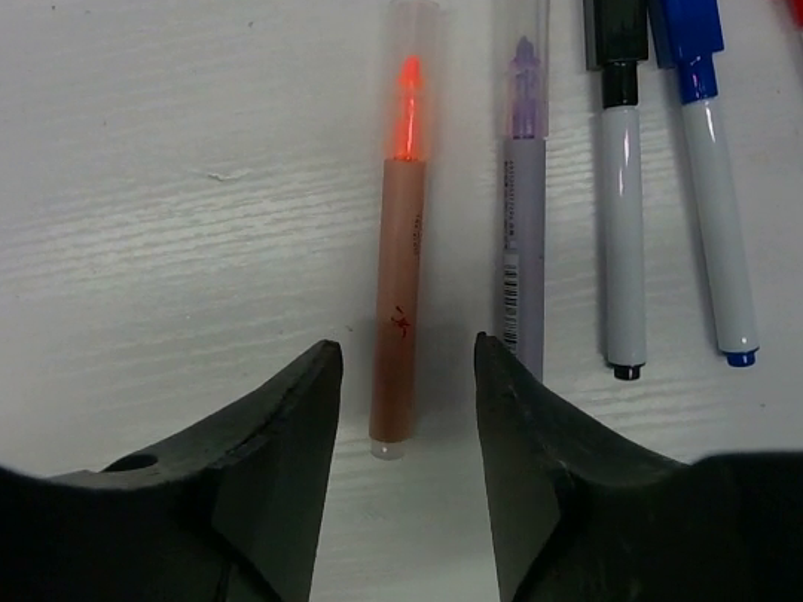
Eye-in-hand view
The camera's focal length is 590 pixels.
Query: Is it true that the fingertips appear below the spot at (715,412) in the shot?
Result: No.
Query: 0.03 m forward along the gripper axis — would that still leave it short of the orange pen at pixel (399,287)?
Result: No.
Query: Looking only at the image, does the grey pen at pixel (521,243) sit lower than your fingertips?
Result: No.
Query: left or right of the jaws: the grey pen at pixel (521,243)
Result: Looks like right.
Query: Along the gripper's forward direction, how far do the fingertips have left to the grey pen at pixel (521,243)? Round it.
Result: 0.02 m or so.
